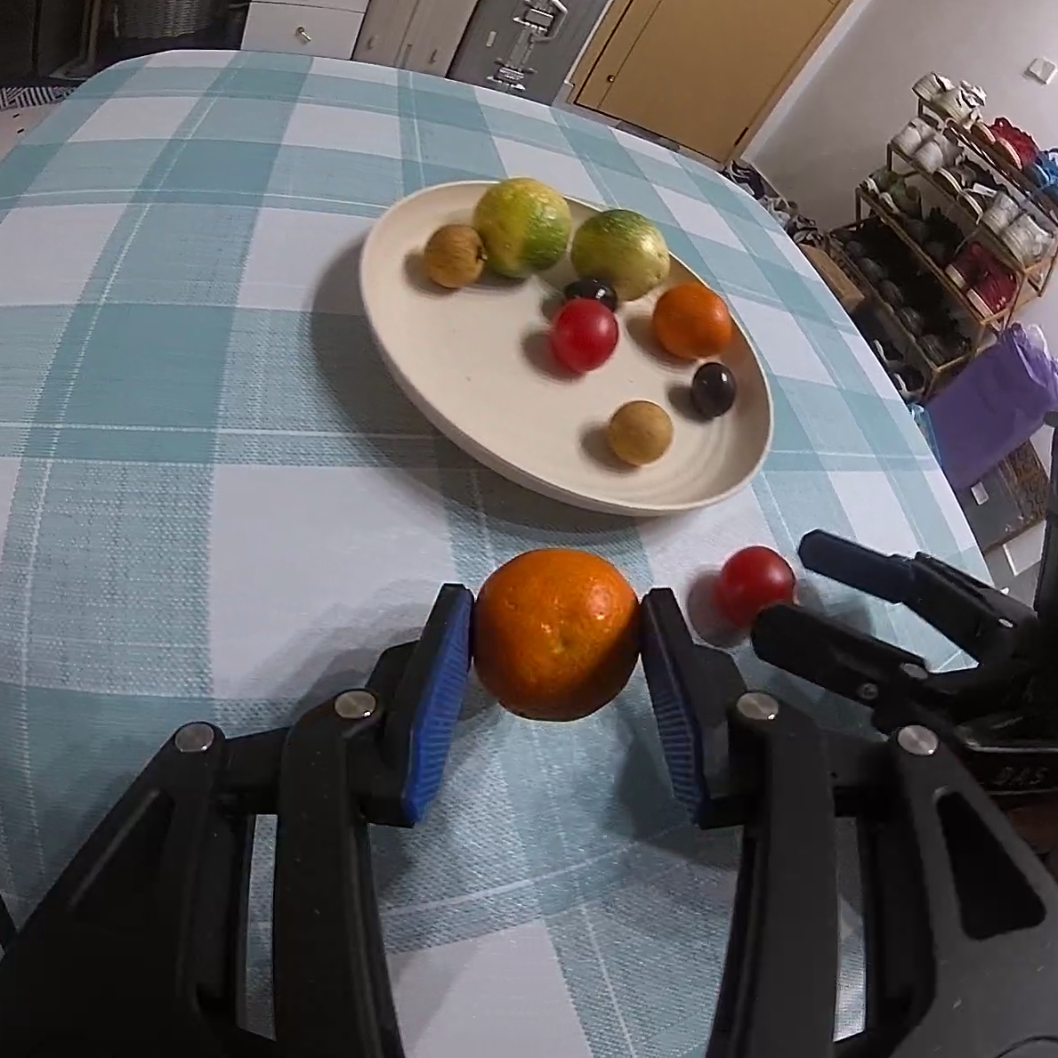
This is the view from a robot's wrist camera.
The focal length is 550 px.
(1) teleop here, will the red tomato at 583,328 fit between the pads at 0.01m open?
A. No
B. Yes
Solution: A
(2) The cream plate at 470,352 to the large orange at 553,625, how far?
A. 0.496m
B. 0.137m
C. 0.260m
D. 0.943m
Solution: B
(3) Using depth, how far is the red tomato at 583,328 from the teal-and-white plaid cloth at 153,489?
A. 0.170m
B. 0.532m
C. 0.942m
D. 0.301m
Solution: A
